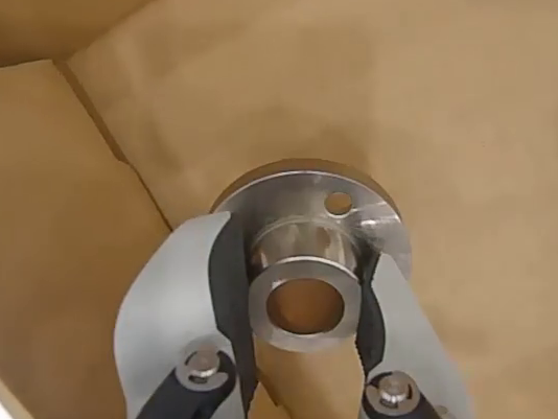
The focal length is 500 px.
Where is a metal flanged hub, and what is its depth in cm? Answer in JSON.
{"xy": [312, 220], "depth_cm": 12.3}
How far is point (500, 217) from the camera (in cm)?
15.0
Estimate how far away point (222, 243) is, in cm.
10.8
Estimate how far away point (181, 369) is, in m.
0.084
